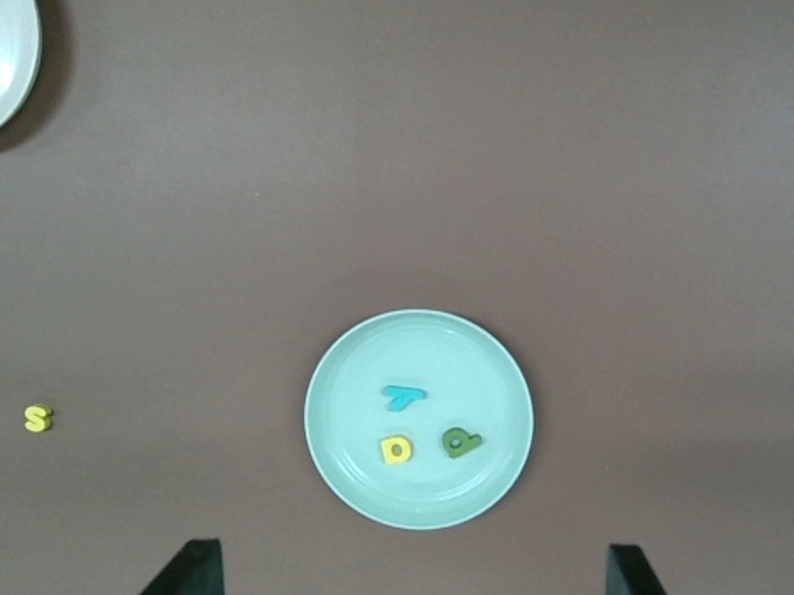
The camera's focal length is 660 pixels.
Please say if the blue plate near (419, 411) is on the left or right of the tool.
Left
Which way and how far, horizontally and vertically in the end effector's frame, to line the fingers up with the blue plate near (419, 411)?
Left: 2.4 cm; down: 7.1 cm
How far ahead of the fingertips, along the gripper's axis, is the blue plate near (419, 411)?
Approximately 41.7 cm
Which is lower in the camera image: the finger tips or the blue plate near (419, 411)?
The finger tips
